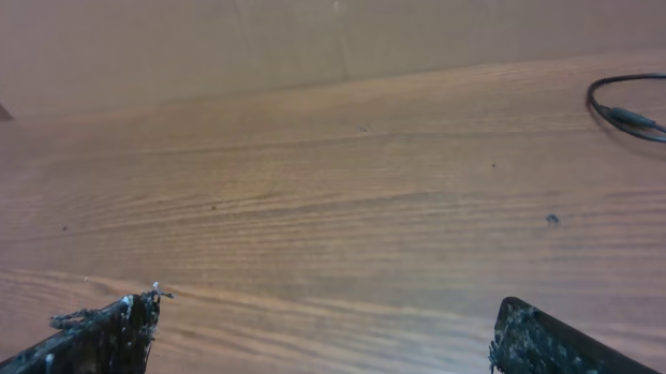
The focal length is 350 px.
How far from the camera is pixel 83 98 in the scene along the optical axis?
70.3 cm

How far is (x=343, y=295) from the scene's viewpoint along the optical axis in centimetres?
26.9

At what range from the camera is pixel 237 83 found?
59.9 cm

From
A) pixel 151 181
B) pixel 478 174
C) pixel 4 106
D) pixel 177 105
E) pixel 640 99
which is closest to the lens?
pixel 478 174

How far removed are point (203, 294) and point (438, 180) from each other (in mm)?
239

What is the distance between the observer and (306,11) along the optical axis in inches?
19.45

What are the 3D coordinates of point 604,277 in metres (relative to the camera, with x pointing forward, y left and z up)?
(0.235, -0.183, -0.061)

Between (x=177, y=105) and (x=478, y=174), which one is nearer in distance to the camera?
(x=478, y=174)

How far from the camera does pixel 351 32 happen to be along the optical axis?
1.639 ft

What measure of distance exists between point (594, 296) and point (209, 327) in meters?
0.28

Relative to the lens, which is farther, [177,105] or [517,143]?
[177,105]

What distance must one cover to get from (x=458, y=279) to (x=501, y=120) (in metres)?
0.21

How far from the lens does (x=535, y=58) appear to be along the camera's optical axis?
467 millimetres

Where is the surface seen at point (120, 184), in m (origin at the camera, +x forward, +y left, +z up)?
(0.467, 0.289, 0.003)

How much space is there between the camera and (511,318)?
89 mm

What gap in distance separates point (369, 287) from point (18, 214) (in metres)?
0.51

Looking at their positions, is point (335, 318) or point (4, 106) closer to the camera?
point (335, 318)

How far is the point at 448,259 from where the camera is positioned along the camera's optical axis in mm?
271

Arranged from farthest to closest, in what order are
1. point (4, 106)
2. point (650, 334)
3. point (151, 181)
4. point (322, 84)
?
point (4, 106) > point (322, 84) > point (151, 181) > point (650, 334)

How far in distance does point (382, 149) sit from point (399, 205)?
9.2 cm

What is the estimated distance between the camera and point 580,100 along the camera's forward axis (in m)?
0.38

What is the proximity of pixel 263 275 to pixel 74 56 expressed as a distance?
24.80 inches

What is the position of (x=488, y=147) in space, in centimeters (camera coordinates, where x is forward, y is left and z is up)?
(35.8, -16.0, 4.1)
